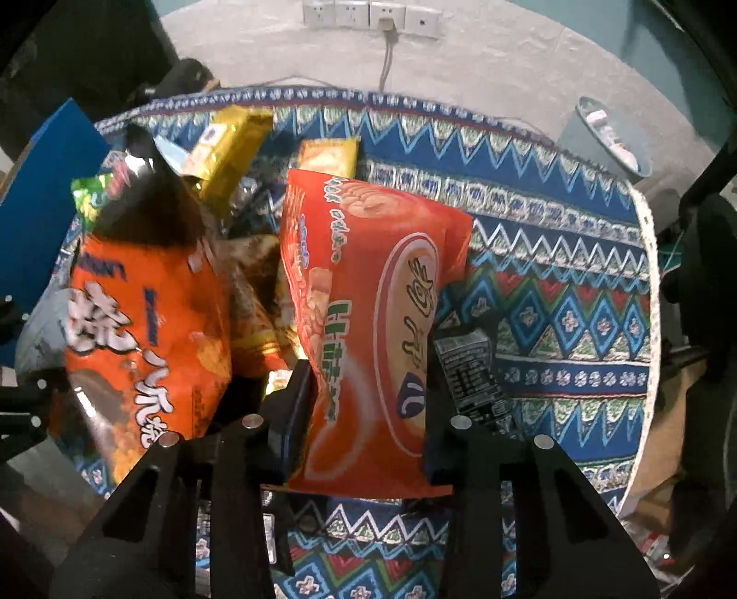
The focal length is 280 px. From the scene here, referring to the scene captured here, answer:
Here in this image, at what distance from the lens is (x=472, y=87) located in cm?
55.4

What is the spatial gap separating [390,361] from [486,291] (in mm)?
124

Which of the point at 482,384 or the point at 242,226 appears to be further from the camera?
the point at 242,226

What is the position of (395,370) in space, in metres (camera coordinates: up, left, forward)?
(-0.022, -0.012, 0.084)

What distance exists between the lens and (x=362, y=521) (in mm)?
134

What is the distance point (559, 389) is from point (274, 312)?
19.2cm

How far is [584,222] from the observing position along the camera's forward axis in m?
0.172

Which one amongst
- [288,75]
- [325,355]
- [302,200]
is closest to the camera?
[325,355]

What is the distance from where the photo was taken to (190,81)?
0.578m

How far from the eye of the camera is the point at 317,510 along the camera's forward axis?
0.447ft

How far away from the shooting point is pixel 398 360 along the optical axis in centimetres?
8.6

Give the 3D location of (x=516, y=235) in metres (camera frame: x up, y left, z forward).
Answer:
(0.047, -0.117, 0.183)

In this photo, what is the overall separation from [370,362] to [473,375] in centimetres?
8.0

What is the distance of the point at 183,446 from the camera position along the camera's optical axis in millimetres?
63

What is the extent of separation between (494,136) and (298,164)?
0.521 feet

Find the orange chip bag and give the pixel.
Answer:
(143,323)

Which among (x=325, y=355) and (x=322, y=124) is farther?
(x=322, y=124)

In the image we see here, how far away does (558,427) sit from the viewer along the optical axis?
0.145m
